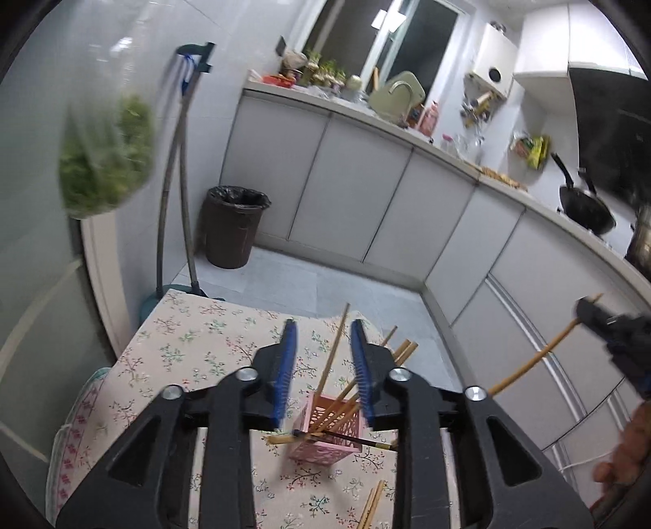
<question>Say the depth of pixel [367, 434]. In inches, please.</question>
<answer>It's roughly 14 inches from the lens.</answer>
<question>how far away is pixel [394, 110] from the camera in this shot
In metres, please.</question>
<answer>Somewhere near 1.24 metres.</answer>
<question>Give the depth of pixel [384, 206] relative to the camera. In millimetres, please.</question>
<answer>About 1152 millimetres.</answer>
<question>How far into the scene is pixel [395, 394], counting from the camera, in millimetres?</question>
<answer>Its depth is about 73 millimetres.</answer>
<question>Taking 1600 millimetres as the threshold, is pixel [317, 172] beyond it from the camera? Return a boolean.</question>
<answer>false</answer>
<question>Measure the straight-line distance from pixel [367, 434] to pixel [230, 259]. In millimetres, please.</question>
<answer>869 millimetres or so.</answer>
